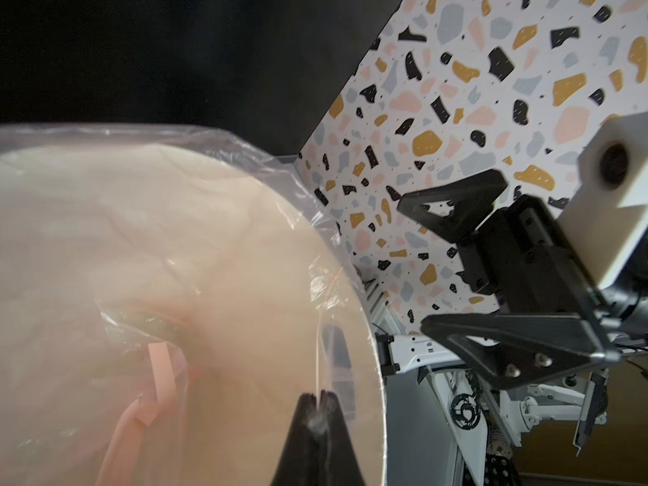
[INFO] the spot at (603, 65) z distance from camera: 470 millimetres
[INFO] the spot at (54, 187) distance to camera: 106 millimetres
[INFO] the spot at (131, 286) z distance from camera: 228 millimetres
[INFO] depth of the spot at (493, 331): 149 millimetres
